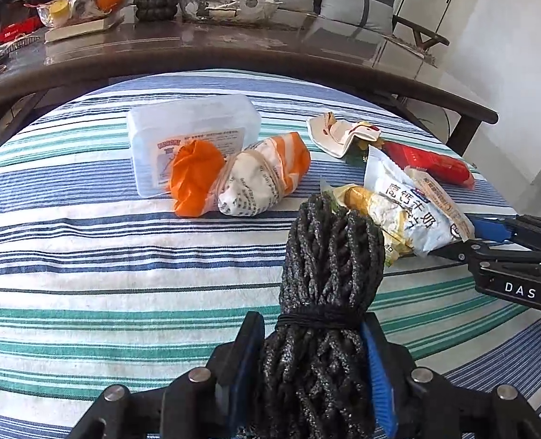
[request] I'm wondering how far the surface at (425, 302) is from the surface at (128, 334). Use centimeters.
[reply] 18.5
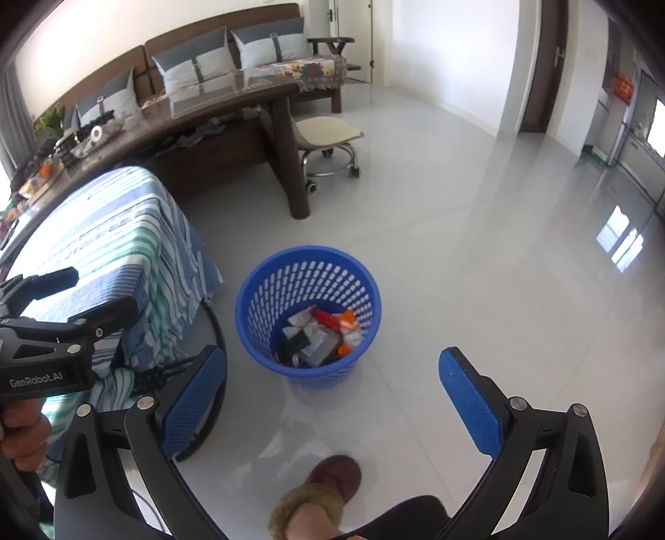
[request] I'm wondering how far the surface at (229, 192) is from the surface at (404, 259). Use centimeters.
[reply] 79.0
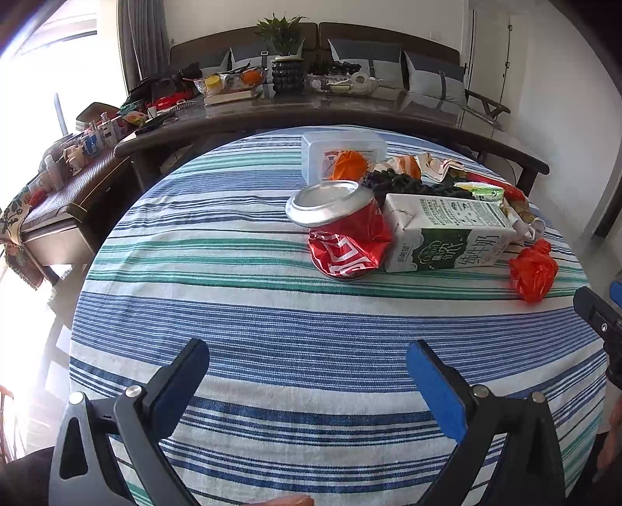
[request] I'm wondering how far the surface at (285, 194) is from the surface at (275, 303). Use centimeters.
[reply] 13.3
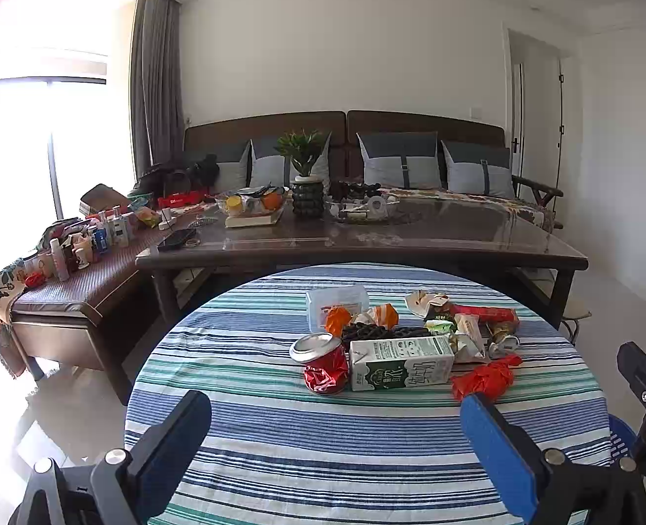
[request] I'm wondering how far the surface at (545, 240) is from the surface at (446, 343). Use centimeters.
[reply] 76.8
